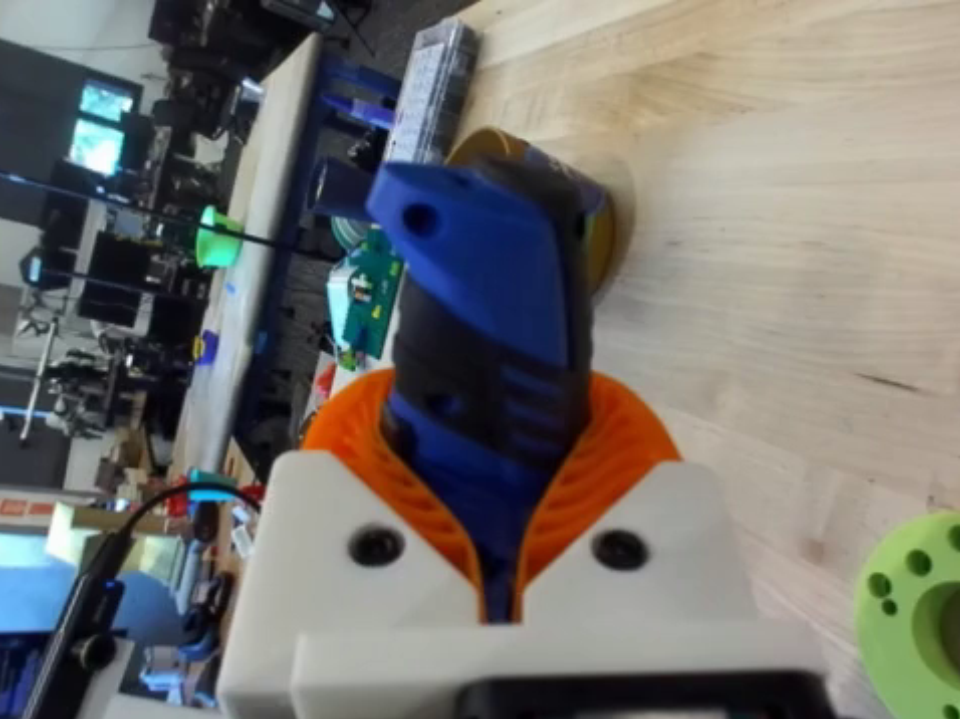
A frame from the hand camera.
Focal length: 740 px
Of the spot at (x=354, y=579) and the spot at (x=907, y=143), the spot at (x=907, y=143) is lower.
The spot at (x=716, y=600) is 24.5 cm above the table.
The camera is 31.5 cm above the table.
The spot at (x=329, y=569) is 28.3 cm above the table.
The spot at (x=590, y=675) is 26.4 cm above the table.
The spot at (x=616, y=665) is 26.2 cm above the table.
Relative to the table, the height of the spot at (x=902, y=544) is 2.0 cm.
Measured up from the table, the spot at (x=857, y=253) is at 0.0 cm.
